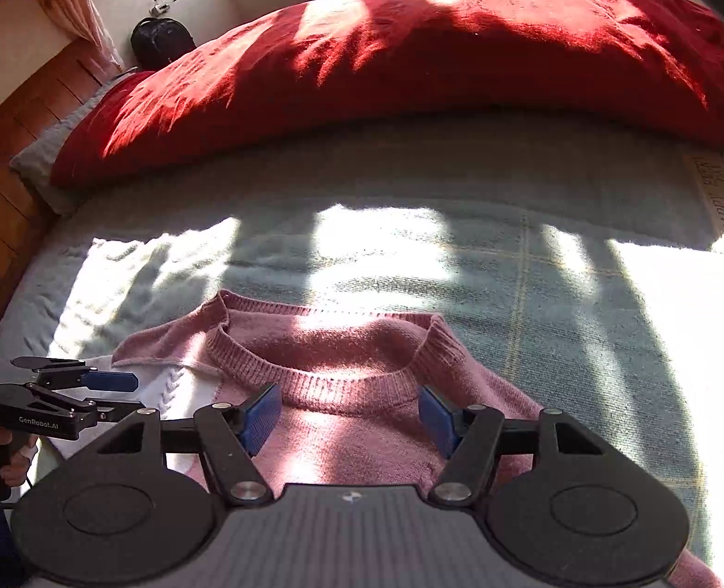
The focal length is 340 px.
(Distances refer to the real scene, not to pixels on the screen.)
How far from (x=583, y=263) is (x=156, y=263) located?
48.6cm

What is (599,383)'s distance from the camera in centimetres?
17.6

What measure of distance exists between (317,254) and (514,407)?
209mm

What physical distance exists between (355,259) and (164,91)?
0.649m

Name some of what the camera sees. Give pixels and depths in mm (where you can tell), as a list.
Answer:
- sweater (353, 349): 239 mm
- wooden floor (19, 144)
- big red pillow (409, 69): 322 mm

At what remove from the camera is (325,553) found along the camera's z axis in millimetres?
41

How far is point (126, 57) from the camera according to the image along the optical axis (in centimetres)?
108.9

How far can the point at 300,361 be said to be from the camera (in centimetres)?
24.8

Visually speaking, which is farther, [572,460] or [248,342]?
[248,342]

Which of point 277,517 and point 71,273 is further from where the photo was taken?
point 71,273

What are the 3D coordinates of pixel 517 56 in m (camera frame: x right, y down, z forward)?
(0.162, -0.247, 0.270)

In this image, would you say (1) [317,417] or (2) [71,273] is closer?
(1) [317,417]

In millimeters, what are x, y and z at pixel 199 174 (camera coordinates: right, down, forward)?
(-267, -202, 506)

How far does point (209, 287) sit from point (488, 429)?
1.072 ft

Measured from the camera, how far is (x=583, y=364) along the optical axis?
0.186 meters

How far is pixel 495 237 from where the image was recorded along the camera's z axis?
0.846 ft

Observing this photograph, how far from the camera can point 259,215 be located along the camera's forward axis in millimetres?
378

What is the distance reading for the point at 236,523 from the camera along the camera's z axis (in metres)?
0.046
